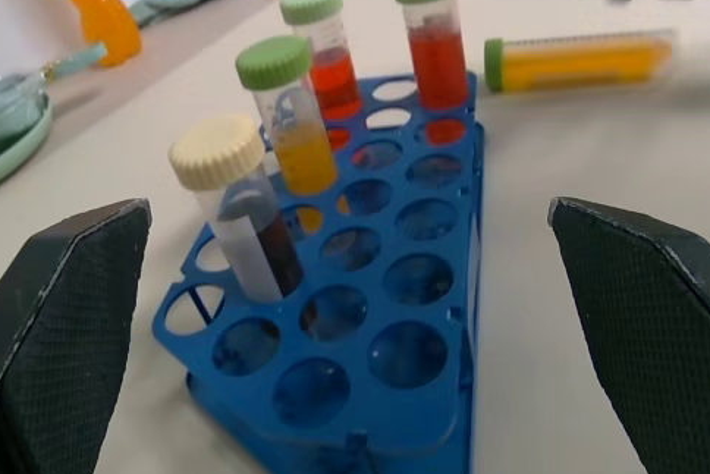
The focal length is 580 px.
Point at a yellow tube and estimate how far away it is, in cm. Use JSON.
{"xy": [580, 59], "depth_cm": 38.1}
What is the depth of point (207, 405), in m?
0.252
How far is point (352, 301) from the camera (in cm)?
22.8
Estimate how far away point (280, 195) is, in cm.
29.3
